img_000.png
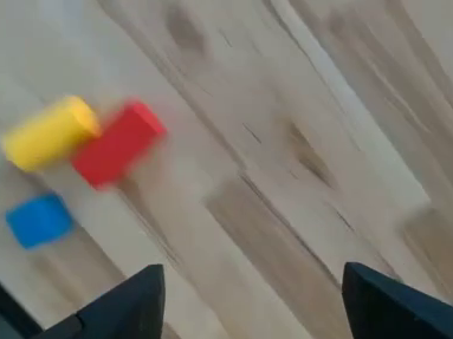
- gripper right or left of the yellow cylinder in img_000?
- right
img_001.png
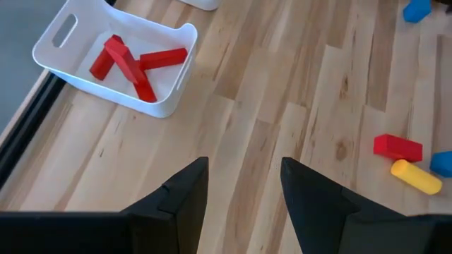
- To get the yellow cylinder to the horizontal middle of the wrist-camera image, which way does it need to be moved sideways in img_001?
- left
